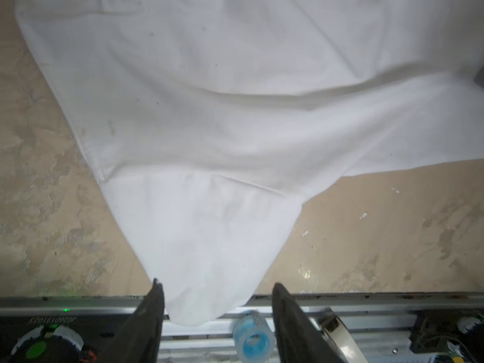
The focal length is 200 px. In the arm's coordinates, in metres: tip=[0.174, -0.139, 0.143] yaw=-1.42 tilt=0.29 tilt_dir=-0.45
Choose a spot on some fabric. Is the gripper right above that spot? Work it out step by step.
Fabric: pixel (230, 102)
Going straight down, the gripper lands at: (196, 199)
Offset right in the image ≈ 0.036 m
Offset up in the image ≈ 0.092 m
Image right, in the arm's axes = (cos(yaw), sin(yaw)) = (cos(-1.42), sin(-1.42)) = (0.150, -0.989)
Image up, in the arm's axes = (-sin(yaw), cos(yaw)) = (0.989, 0.150)
Move = offset right × image right + offset up × image up = 0.036 × (0.150, -0.989) + 0.092 × (0.989, 0.150) = (0.096, -0.022) m
New position = tip + move = (0.174, -0.139) + (0.096, -0.022) = (0.270, -0.161) m
Distance to move = √(0.096² + (-0.022)²) = 0.098 m
Lined up (within 0.02 m)? 0.098 ≥ 0.02, so no
